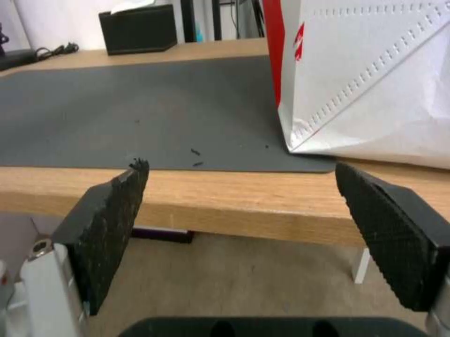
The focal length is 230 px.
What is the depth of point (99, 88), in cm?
48.7
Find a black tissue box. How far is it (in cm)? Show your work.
Location: (146, 29)
Edges: (103, 35), (174, 26)
Size in the image = √((174 - 103)² + (35 - 26)²) = 72 px
True size ≈ 22.9 cm
Distance from the camera = focal length × true size / size in the image = 230 × 22.9 / 72 = 73.2 cm
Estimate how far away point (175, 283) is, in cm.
110.3
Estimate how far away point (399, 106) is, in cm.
19.2
